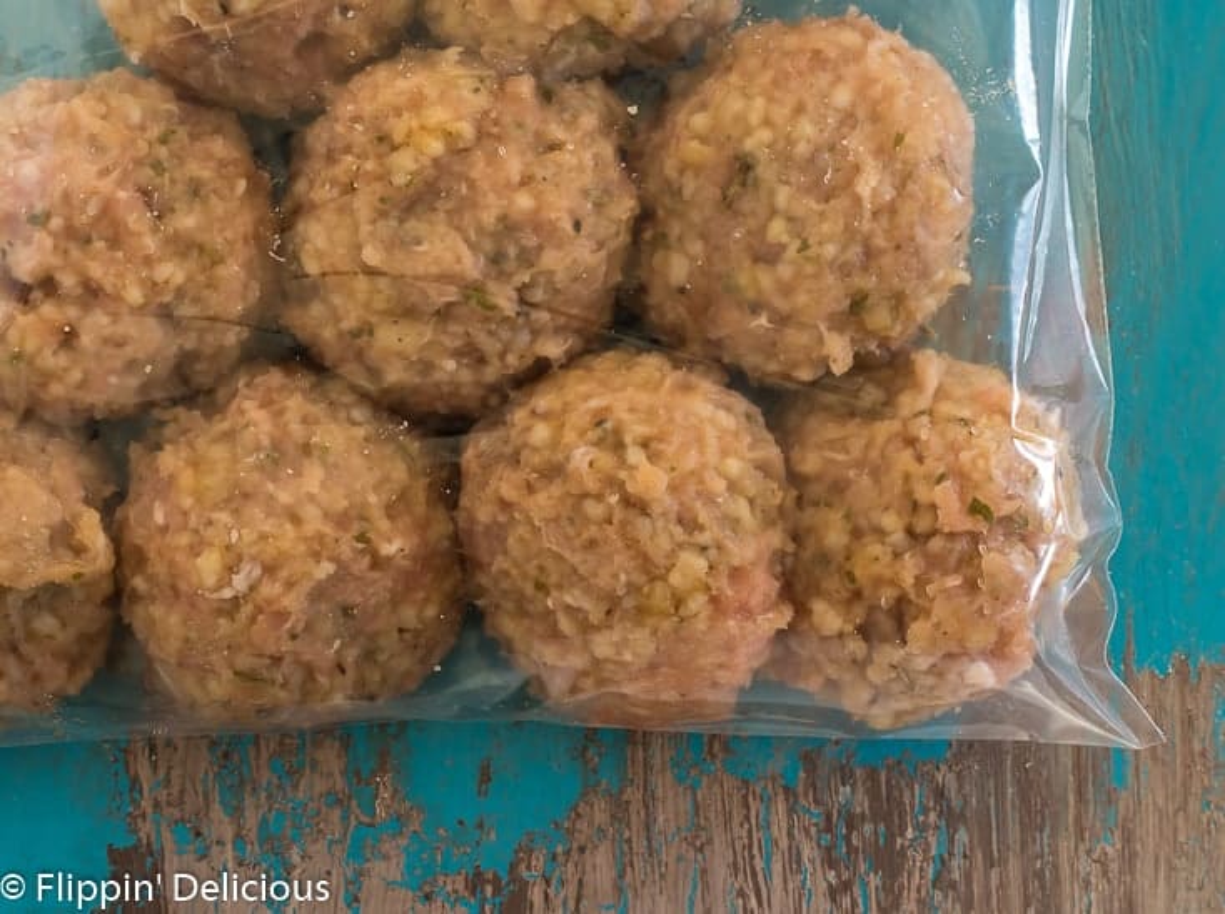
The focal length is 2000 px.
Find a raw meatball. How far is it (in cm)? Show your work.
Pixel: (630, 539)
Edge pixels: (586, 359), (673, 723)
Span in pixels = √((673 − 586)² + (723 − 359)²) = 374 px
Actual span ≈ 4.3 cm
Depth = focal length × actual span ÷ span in pixels = 2000 × 4.3 ÷ 374 = 23.0 cm
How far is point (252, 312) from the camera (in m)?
0.239
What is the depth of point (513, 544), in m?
0.232
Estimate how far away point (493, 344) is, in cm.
23.5
